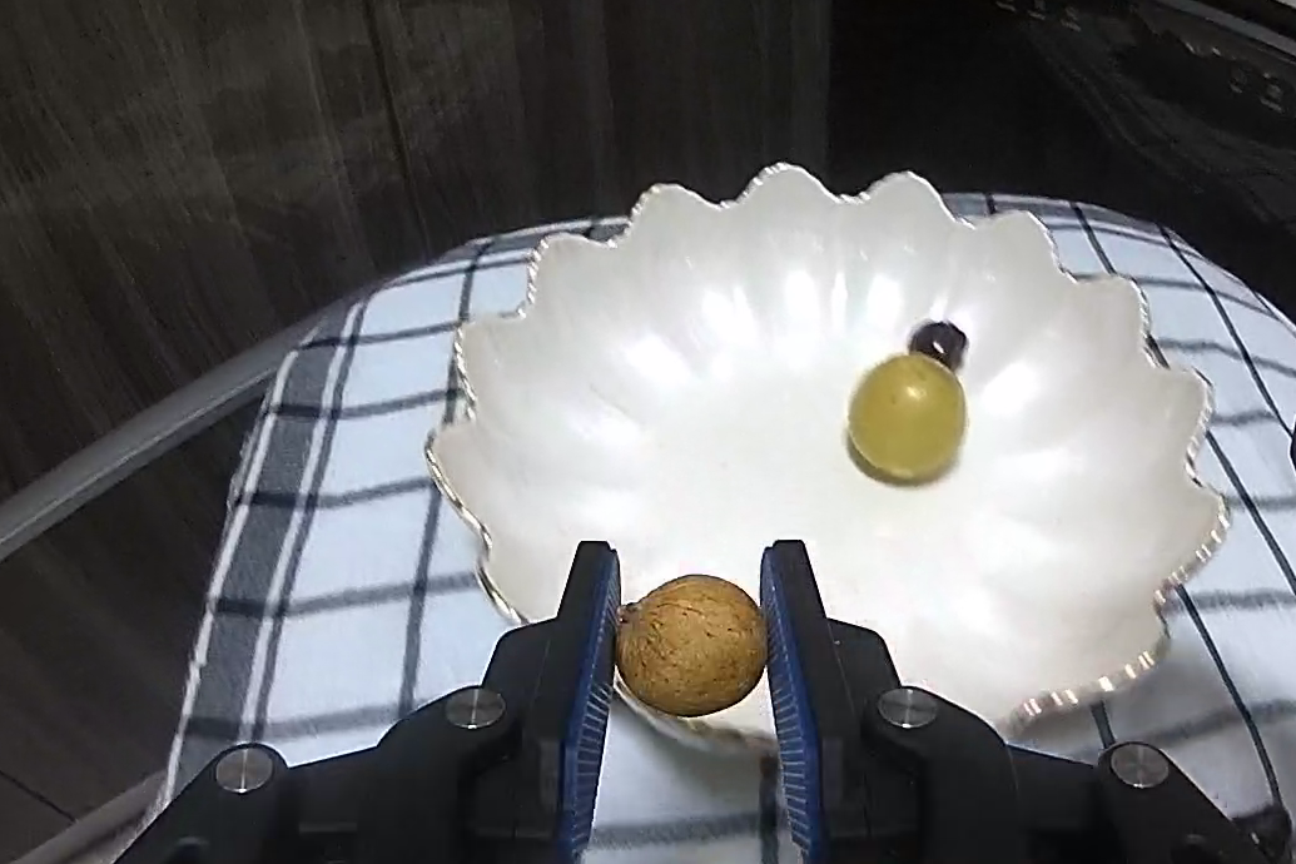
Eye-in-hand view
Relative to the green grape near x=907, y=420, does the small brown round fruit near x=694, y=646 belong to the foreground or the background of the shot?
the foreground
A person facing the same way as the camera: which side of the small brown round fruit near x=694, y=646 is the green grape near x=907, y=420 on for them, right or left?
right
Starting your eye at the small brown round fruit near x=694, y=646 in the image and moving it to the green grape near x=907, y=420, does your gaze move right or left?
right
